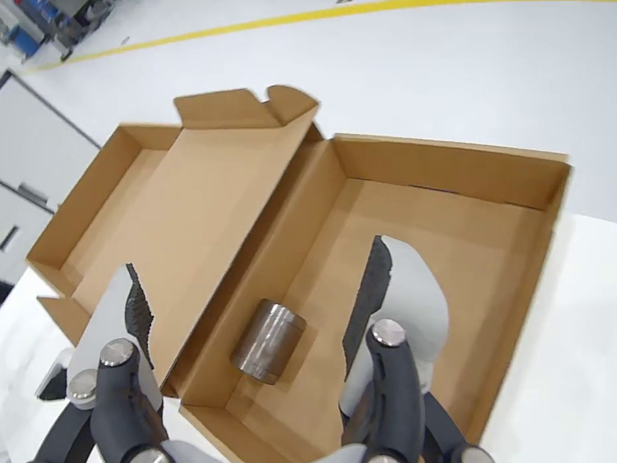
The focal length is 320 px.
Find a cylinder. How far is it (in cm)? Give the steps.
Pixel: (270, 339)
Edges: (251, 375), (286, 308)
Span in pixels = sqrt((286 - 251)^2 + (375 - 308)^2) = 76 px
Actual span: about 6.9 cm
Distance = focal length * actual span / span in pixels = 320 * 6.9 / 76 = 29.1 cm
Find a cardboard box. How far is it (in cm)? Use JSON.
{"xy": [231, 209], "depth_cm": 34.2}
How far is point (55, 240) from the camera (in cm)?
58.5
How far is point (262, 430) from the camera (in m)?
0.302
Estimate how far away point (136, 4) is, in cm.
388.1
